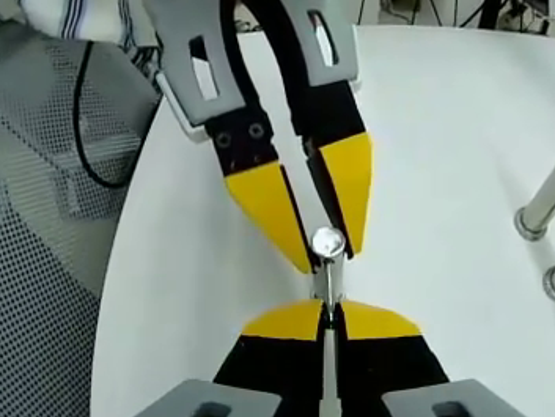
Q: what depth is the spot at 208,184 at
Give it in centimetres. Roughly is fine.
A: 23 centimetres
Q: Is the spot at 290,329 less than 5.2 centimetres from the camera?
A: no
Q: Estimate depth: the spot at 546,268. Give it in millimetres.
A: 161 millimetres
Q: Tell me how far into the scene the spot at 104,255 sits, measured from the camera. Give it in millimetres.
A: 237 millimetres
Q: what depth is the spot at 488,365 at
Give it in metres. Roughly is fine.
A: 0.14 metres
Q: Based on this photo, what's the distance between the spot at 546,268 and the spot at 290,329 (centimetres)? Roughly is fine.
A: 18 centimetres
